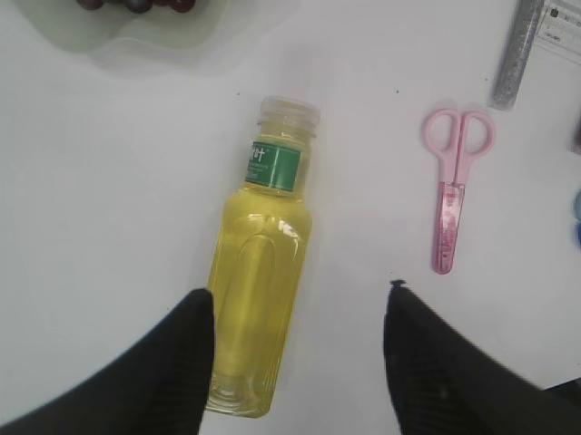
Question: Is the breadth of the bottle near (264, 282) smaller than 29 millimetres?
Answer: No

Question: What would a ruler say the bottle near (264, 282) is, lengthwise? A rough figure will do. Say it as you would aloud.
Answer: Two hundred six millimetres

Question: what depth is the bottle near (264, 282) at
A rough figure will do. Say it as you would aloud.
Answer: Two hundred eighty-two millimetres

